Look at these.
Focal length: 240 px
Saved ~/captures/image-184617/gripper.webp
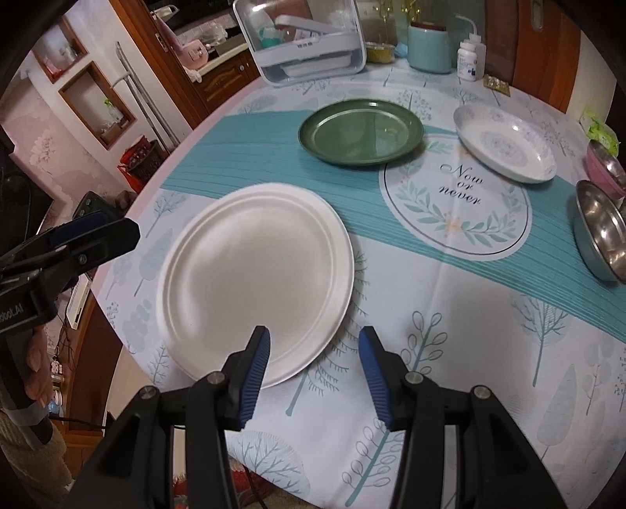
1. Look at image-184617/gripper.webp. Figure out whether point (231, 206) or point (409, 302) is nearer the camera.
point (409, 302)
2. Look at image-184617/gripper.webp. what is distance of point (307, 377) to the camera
8 inches
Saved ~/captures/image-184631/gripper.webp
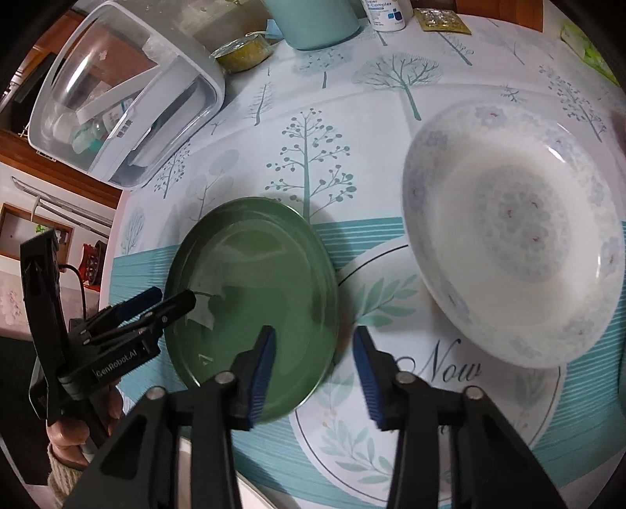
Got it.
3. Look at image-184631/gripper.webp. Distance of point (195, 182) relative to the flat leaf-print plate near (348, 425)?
11 inches
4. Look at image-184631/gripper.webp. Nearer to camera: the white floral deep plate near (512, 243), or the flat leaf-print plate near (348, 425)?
the white floral deep plate
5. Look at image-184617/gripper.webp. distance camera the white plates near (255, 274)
10 inches
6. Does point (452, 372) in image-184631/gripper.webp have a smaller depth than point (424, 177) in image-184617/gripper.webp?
yep
